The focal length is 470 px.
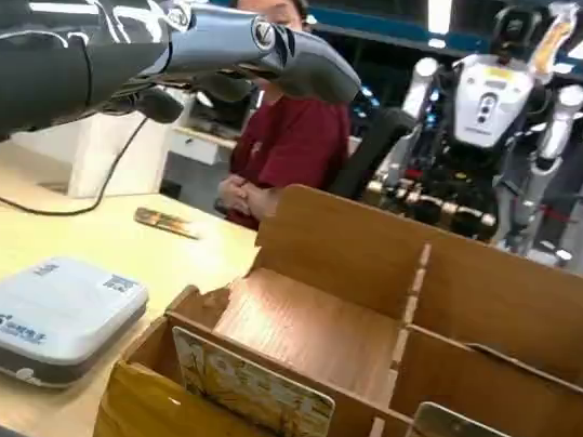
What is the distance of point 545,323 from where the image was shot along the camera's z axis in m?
0.271

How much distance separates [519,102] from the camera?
1820 millimetres

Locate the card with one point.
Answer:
(253, 394)

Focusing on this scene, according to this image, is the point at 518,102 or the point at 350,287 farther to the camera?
the point at 518,102

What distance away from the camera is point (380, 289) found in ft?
0.961

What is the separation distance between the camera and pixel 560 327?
0.883 ft

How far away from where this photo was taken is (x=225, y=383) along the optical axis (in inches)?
6.10

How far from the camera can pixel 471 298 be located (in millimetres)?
280

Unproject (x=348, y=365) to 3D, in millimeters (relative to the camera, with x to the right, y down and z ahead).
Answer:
(29, 76, 246)

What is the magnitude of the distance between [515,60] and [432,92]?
32.1cm

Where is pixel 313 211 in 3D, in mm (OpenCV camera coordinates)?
(13, -5, 297)

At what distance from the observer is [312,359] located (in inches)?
9.60

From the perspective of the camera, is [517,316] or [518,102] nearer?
[517,316]

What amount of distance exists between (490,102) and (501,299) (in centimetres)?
176.9

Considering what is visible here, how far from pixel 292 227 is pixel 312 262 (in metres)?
0.025

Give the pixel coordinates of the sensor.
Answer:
(47, 318)

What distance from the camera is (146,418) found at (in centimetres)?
17.2

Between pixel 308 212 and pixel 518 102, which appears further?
pixel 518 102
